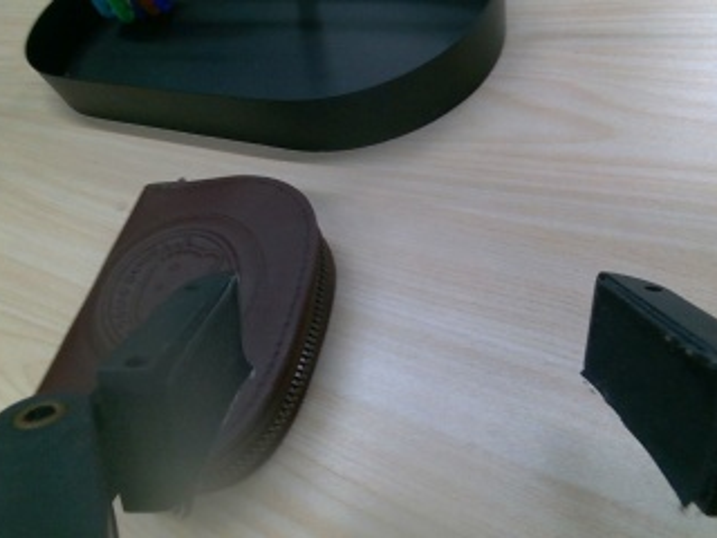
**Need the farther of the spot at pixel column 149, row 487 and the pouch at column 234, row 245 from the camera.**
pouch at column 234, row 245

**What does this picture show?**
A brown zipped case sits between dark gripper fingers on a pale wood-grain surface, with a black tray holding something colourful behind it.

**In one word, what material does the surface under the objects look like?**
Wood

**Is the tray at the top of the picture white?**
No, it's black.

